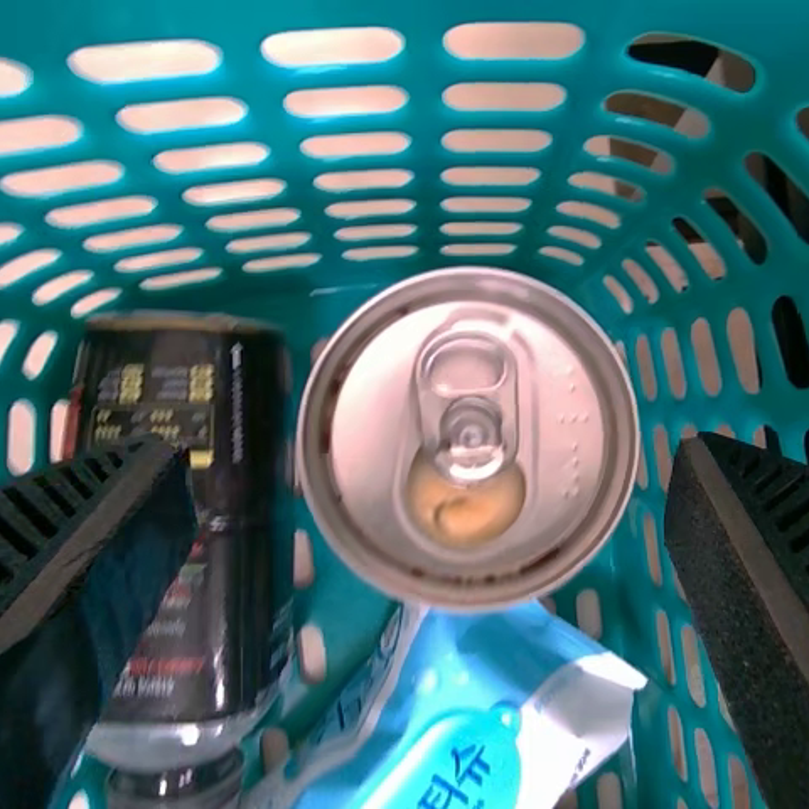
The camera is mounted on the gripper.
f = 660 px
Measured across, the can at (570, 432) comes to 6 centimetres.
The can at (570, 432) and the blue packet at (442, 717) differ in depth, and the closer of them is the can.
